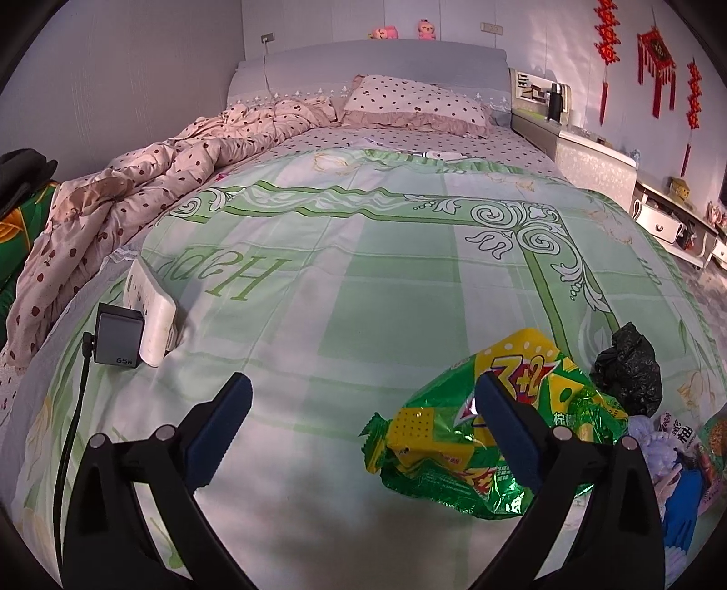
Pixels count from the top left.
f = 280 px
### Answer this for the image: point (260, 146) closer to the camera than point (173, 122)?
Yes

### Answer this for the image: point (184, 251) closer to the camera than point (445, 474)?
No

### Answer this for the image: point (176, 264) closer to the camera than point (569, 269)?
No

### Estimate the distance from the camera to point (325, 56). Measure in millimeters.
1374

### Find the real distance, not the image one, between point (260, 146) and point (184, 251). Measure in millimeters.
818

